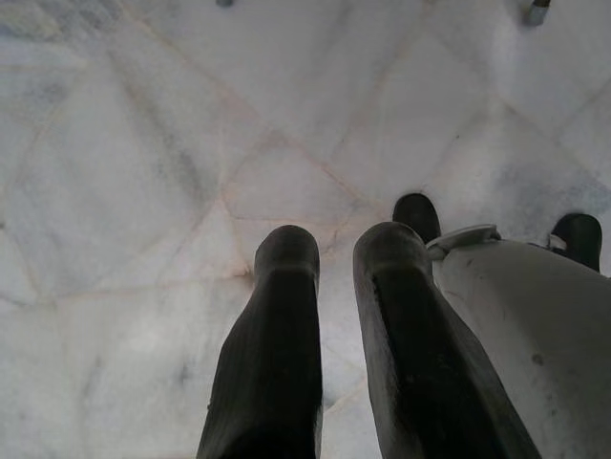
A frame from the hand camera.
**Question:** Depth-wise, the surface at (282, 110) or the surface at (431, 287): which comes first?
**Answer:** the surface at (431, 287)

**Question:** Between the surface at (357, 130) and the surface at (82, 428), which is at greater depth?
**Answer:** the surface at (82, 428)

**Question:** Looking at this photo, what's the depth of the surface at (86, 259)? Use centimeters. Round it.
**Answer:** around 64 centimeters

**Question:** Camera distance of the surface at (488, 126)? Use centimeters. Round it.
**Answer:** around 56 centimeters

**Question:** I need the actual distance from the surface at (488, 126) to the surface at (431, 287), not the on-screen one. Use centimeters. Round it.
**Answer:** around 57 centimeters

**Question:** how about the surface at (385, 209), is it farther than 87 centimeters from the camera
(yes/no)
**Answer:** no

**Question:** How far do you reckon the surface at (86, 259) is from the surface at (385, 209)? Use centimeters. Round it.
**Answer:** around 49 centimeters

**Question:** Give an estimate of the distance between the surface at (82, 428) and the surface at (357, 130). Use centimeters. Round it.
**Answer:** around 68 centimeters

